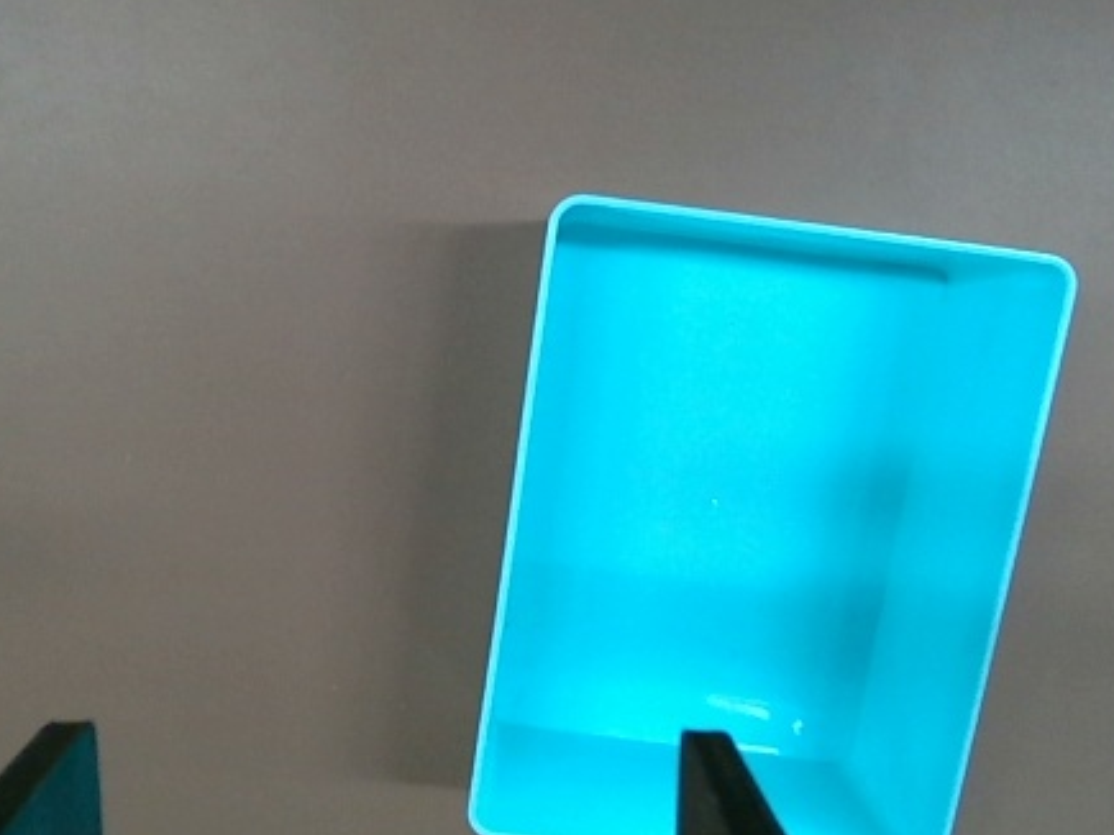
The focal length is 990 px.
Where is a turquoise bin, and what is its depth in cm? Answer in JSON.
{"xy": [782, 426], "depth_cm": 56.1}
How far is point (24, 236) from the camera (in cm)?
55.4
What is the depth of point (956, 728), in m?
0.471
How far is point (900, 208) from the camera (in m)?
0.544
